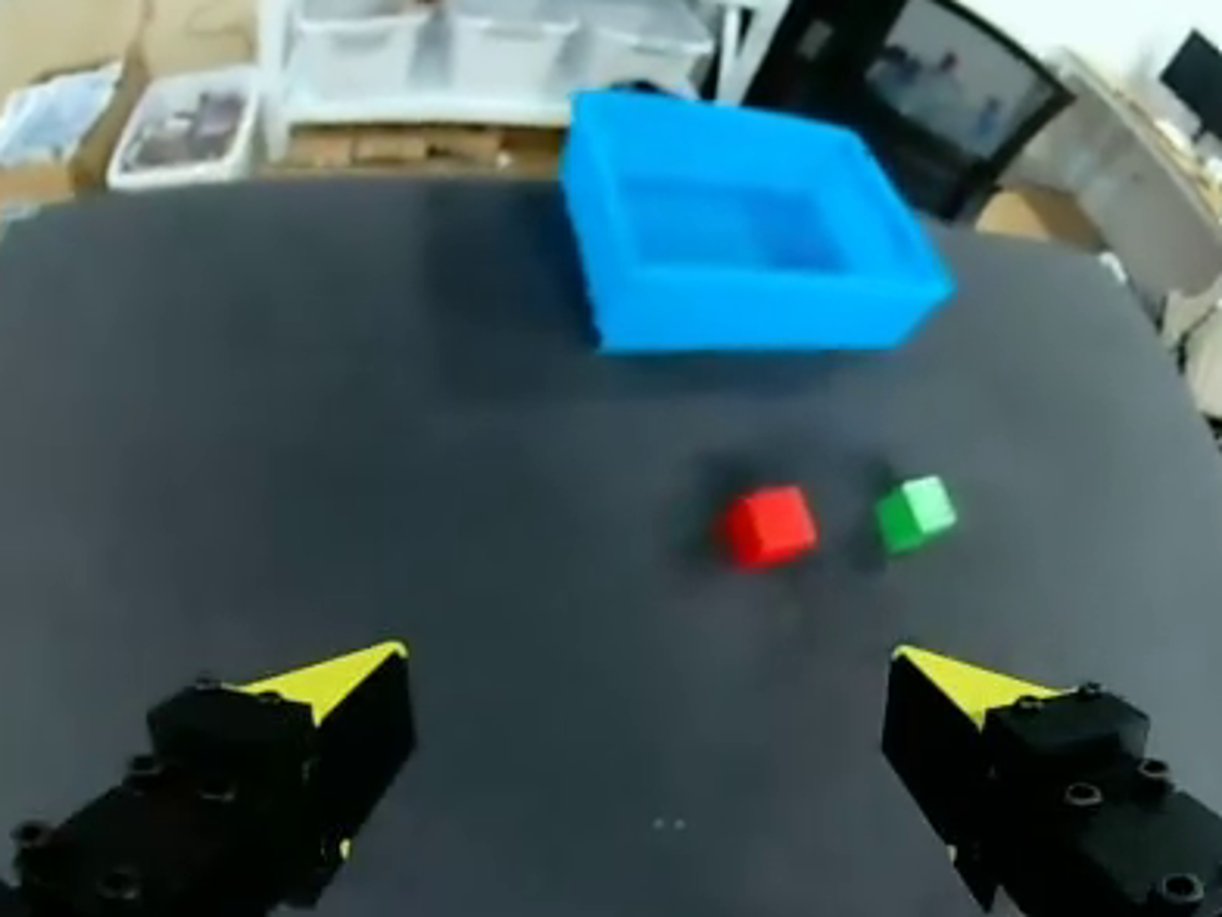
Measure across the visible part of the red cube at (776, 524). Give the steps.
True span: about 4.7 cm
Edge pixels: (722, 538), (813, 516)
Span in pixels = sqrt((813 - 722)^2 + (538 - 516)^2) = 94 px
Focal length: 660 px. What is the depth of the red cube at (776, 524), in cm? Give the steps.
Distance from the camera = focal length * true span / span in pixels = 660 * 4.7 / 94 = 33.0 cm
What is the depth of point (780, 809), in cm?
26.0
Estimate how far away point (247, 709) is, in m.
0.07
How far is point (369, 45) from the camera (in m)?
1.16
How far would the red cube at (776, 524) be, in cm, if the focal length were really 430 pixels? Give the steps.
Distance from the camera = focal length * true span / span in pixels = 430 * 4.7 / 94 = 21.5 cm
